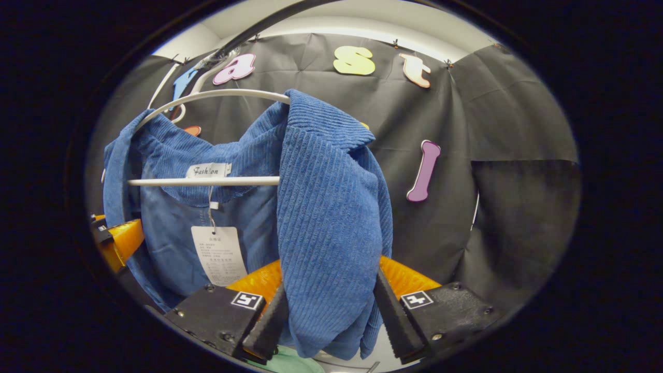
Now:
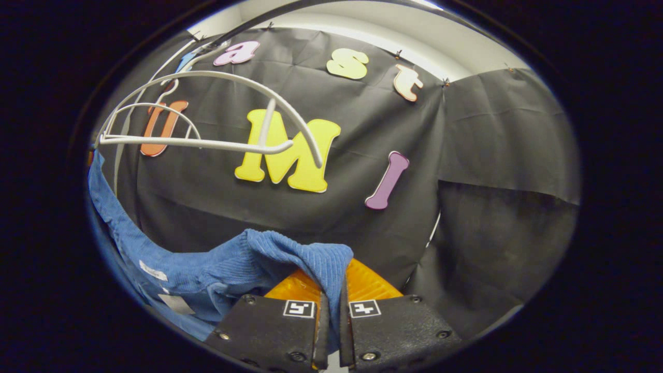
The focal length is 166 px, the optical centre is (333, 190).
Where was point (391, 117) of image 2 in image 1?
[412, 107]
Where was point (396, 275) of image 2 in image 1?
[445, 264]
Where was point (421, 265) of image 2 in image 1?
[468, 250]
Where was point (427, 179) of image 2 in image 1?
[460, 162]
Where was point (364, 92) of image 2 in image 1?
[379, 86]
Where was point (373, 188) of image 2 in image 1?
[412, 181]
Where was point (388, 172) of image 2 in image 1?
[423, 162]
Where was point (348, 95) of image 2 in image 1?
[365, 92]
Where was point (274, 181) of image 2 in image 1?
hidden
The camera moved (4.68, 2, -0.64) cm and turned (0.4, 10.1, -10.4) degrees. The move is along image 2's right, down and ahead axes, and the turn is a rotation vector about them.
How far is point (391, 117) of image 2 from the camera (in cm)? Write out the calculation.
Same point in image 1: (412, 107)
Lens distortion: too large to triangulate
Depth by eye ≈ 64.4 cm
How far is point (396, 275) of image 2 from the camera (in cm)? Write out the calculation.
Same point in image 1: (445, 264)
Lens distortion: too large to triangulate
Depth by eye ≈ 79.4 cm
